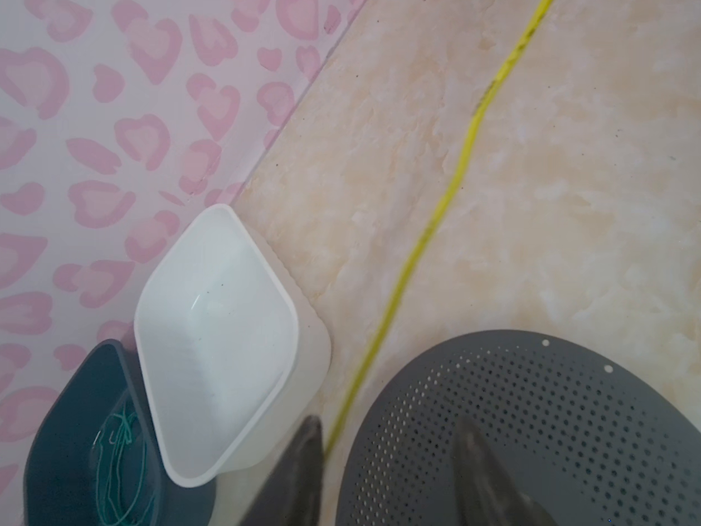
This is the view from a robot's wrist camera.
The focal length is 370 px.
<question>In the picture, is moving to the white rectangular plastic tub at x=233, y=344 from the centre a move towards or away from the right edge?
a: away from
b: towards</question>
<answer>a</answer>
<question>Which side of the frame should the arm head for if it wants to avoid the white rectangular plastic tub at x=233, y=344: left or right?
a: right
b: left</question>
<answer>a</answer>
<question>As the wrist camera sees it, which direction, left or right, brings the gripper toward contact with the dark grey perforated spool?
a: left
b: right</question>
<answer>b</answer>
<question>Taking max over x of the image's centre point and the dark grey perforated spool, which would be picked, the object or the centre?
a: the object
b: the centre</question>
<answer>a</answer>
